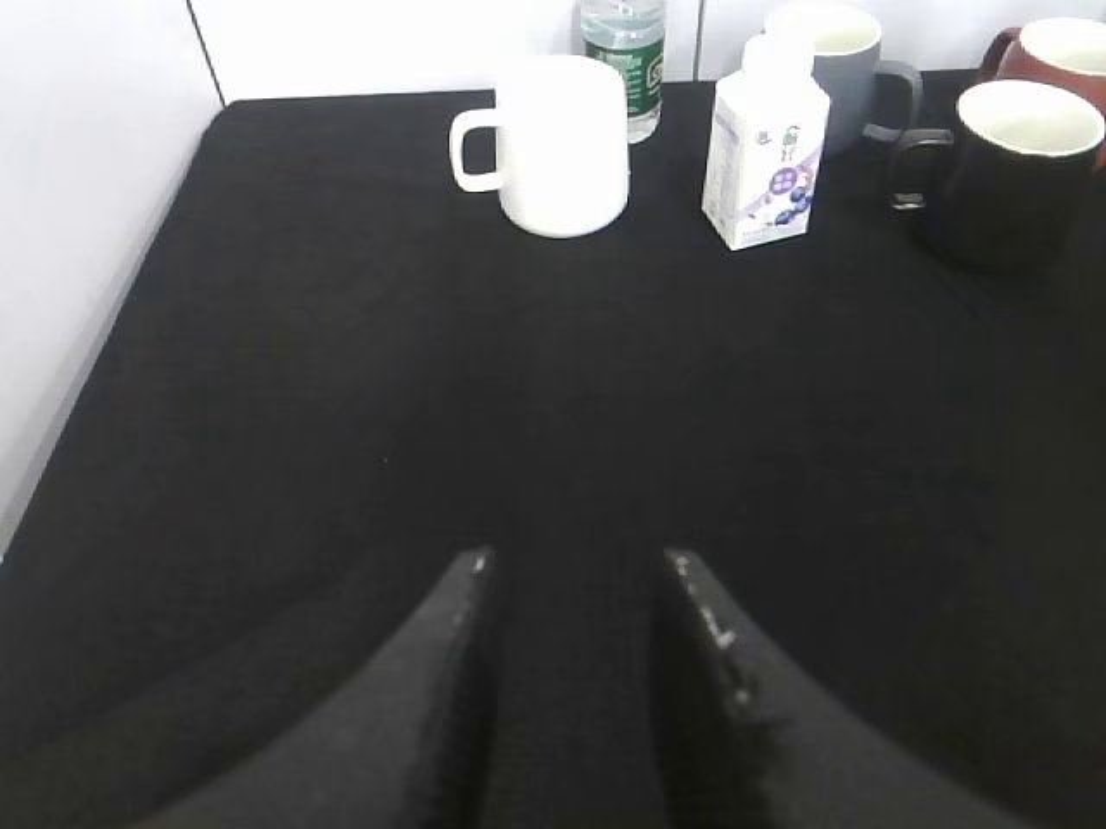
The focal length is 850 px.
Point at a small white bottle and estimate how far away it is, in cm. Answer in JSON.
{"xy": [769, 104], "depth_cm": 46.6}
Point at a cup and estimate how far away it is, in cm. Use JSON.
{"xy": [559, 177], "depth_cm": 50.9}
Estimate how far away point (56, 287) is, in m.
0.499
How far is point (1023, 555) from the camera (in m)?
0.377
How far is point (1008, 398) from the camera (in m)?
0.440
